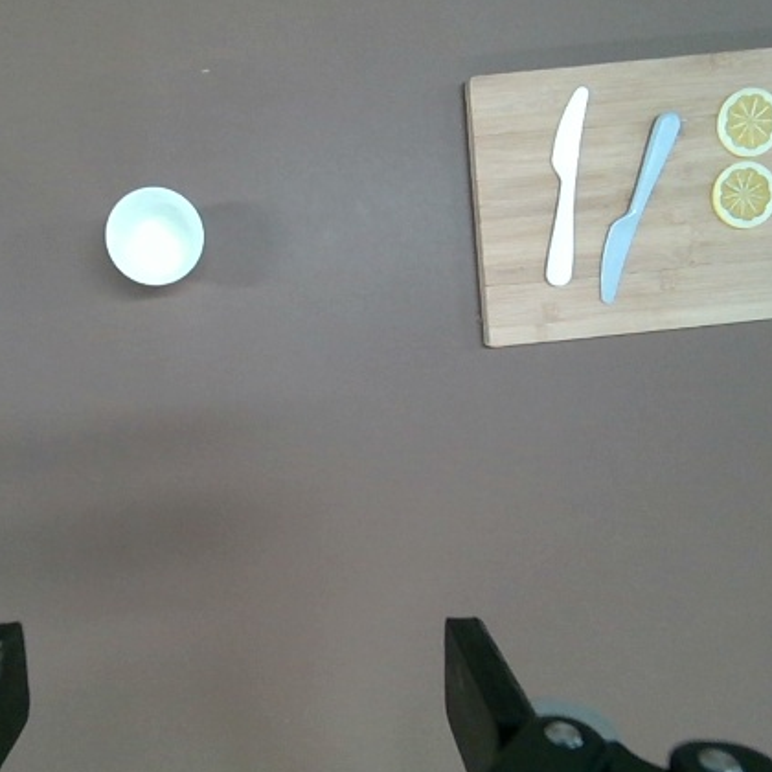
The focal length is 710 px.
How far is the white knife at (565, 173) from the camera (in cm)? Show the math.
Physical size ≈ 16.7 cm
Edge pixels: (556, 286), (572, 95)
Size in pixels = √((572 - 556)² + (286 - 95)²) = 192 px
Distance from the camera = focal length · physical size / size in pixels = 710 · 16.7 / 192 = 61.8 cm
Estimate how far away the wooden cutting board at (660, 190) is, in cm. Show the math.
Physical size ≈ 23.8 cm
Edge pixels: (648, 61), (673, 328)
Size in pixels = √((673 - 648)² + (328 - 61)²) = 268 px
Distance from the camera = focal length · physical size / size in pixels = 710 · 23.8 / 268 = 63.1 cm
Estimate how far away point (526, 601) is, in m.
0.679
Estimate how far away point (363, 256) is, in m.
0.644
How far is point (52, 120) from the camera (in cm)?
62.7
